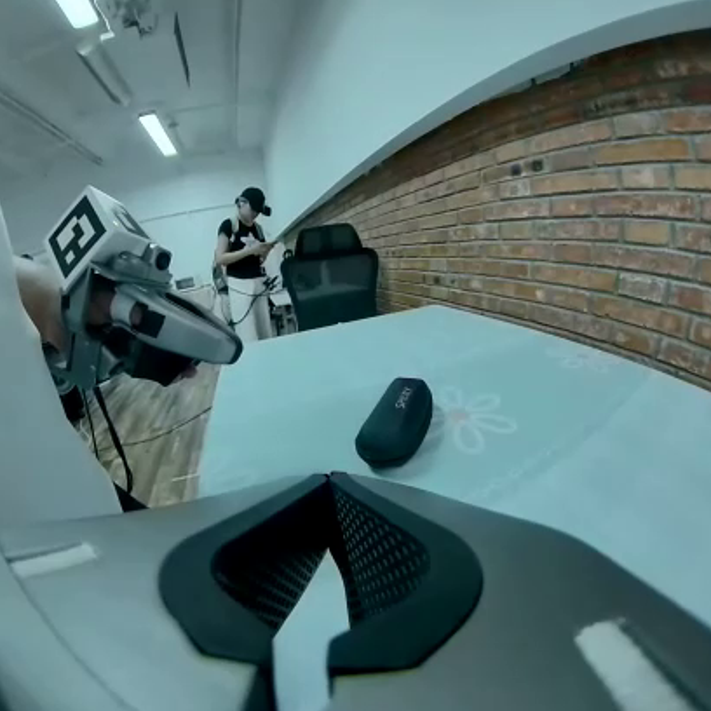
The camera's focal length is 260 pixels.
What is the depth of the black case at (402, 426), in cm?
28.7
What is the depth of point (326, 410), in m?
0.408
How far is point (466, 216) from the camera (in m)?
0.802
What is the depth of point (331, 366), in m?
0.564
